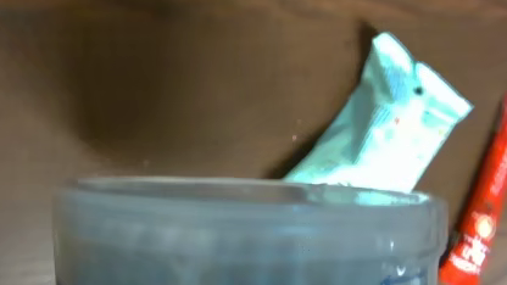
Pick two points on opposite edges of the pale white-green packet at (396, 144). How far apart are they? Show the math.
Physical size ~ 6.6 cm
Edge pixels: (343, 110), (428, 164)
Size in pixels = sqrt((428 - 343)**2 + (164 - 110)**2) = 101 px
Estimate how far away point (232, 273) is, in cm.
6.0
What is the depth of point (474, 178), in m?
0.302
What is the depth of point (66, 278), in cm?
7.2
